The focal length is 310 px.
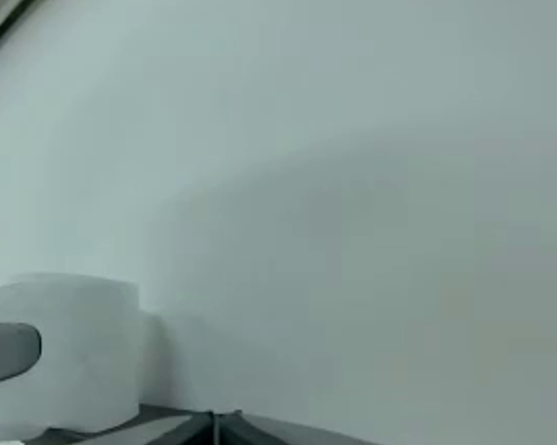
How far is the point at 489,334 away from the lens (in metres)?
0.16

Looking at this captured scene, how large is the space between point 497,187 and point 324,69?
0.15 m

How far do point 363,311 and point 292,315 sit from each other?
1.74 inches

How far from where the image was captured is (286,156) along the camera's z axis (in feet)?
0.74

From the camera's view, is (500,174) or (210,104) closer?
(500,174)

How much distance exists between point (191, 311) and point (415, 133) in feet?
0.65

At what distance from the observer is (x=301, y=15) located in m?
0.26

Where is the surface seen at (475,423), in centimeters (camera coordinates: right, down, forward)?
(11.7, 10.8, 14.8)

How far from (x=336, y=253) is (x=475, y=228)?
0.09 metres

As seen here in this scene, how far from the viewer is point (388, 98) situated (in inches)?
8.48

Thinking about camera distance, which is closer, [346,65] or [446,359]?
[446,359]

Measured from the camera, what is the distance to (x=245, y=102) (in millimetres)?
249

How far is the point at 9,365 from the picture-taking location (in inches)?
4.46

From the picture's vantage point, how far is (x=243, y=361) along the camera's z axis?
197mm

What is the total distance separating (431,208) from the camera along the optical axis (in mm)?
191

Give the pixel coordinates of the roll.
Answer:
(67,348)

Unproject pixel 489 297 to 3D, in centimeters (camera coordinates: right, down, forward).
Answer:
(12.4, 4.0, 16.8)
